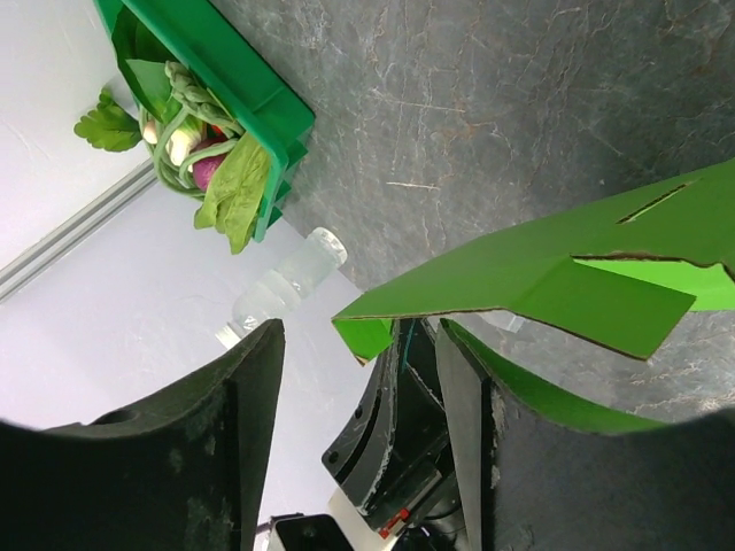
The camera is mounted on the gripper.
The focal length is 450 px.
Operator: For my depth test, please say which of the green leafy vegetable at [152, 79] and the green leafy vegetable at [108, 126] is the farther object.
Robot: It would be the green leafy vegetable at [108, 126].
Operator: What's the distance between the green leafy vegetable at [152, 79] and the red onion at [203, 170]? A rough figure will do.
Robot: The distance is about 13 cm.
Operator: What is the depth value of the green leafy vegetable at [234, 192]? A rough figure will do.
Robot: Looks like 48 cm.
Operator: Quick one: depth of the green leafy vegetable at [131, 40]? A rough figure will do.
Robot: About 45 cm.
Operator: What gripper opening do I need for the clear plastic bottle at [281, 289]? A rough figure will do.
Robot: About 6 cm, judging by the image.
